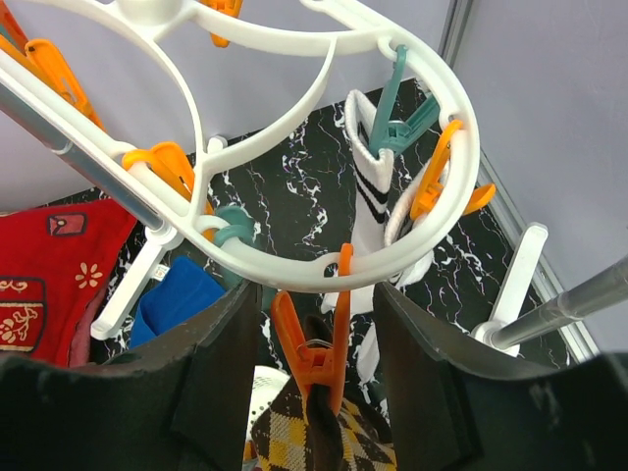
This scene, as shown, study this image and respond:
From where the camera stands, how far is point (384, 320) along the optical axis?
12.6cm

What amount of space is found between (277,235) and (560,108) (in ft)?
1.374

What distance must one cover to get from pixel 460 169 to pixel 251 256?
0.084 meters

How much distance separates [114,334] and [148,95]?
358 mm

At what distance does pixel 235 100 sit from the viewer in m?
0.613

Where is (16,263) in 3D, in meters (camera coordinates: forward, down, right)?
(0.509, 0.032, -0.404)

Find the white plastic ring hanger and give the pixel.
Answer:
(286, 41)

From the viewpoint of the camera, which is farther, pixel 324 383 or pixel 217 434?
pixel 324 383

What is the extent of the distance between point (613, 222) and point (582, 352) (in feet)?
0.624

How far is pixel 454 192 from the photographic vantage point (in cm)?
14.2

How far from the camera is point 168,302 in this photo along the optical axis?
58.3 centimetres

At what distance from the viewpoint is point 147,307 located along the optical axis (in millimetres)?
576

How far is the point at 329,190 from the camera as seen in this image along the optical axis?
0.633 m

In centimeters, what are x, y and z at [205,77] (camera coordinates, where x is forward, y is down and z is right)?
(55.2, -23.5, -16.2)

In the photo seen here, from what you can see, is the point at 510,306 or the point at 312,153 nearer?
the point at 510,306

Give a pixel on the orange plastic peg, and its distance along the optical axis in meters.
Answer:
[312, 358], 0.156 meters

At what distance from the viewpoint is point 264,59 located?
56.0 cm

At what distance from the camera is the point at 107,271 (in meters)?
0.594

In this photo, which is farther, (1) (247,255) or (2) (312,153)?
(2) (312,153)
